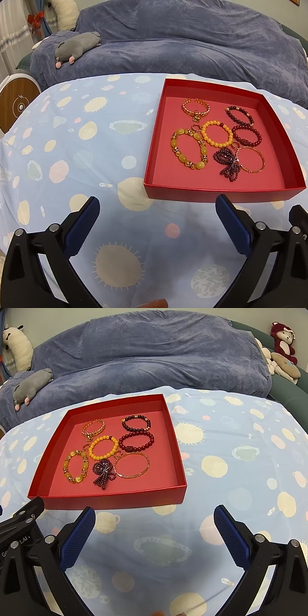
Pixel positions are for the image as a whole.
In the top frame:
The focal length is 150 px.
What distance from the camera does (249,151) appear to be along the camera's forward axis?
221 mm

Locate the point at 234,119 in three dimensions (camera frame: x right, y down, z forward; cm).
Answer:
(16.6, -7.1, 26.4)

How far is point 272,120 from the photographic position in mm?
222

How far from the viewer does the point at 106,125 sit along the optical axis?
27.6 centimetres

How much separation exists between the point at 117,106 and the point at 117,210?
225mm

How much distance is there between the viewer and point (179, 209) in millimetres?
178

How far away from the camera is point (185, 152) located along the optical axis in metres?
0.227

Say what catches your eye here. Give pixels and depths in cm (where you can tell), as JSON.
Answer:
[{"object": "bunched purple bead strand", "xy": [227, 163]}, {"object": "shallow red box", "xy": [200, 180], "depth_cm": 19.9}, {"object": "grey plush toy", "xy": [78, 46], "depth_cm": 72.3}, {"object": "thin gold bangle", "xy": [252, 160]}]

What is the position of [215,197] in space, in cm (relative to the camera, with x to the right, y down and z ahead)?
(7.3, 5.1, 15.7)

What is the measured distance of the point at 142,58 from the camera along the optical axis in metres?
0.705

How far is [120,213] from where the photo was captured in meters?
0.179

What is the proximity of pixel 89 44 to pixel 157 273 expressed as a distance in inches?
51.24

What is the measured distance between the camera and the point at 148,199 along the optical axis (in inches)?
7.39

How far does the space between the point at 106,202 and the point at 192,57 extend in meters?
0.826

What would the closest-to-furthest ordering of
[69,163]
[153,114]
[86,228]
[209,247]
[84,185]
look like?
[86,228]
[209,247]
[84,185]
[69,163]
[153,114]

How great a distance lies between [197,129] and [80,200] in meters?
0.230

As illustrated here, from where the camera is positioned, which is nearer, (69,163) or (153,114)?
(69,163)

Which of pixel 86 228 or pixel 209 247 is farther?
pixel 209 247
